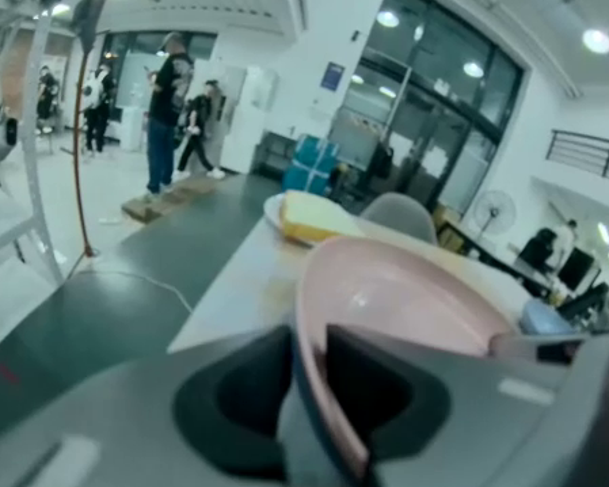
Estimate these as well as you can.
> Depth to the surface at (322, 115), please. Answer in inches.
approx. 114.5 in
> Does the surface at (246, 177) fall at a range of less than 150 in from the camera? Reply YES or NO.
YES
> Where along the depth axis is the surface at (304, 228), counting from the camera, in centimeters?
approx. 23.1 cm
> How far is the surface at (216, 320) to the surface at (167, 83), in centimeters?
approx. 212.3 cm
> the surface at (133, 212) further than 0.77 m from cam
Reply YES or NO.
YES
